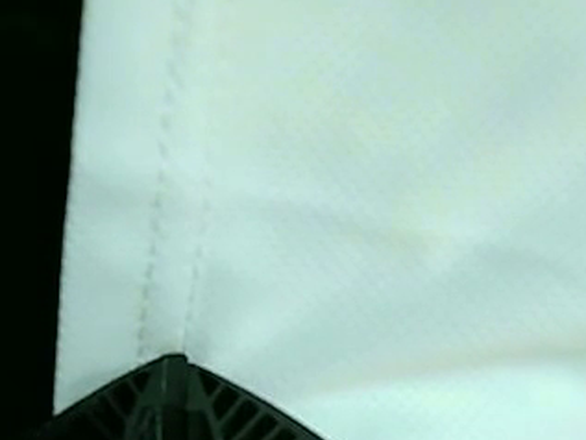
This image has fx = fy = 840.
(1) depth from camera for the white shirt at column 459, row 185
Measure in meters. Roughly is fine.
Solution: Somewhere near 0.14 m.
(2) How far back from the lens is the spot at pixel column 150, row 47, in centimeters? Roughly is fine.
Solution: The spot at pixel column 150, row 47 sits about 13 cm away.
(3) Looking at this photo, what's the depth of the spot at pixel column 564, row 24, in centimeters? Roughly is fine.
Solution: That's 15 cm.
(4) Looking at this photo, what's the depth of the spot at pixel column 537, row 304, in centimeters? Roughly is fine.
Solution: Its depth is about 15 cm.
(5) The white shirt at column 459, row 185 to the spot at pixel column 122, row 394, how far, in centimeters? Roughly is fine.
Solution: Estimated: 7 cm.
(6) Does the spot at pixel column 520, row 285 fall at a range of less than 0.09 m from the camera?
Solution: No
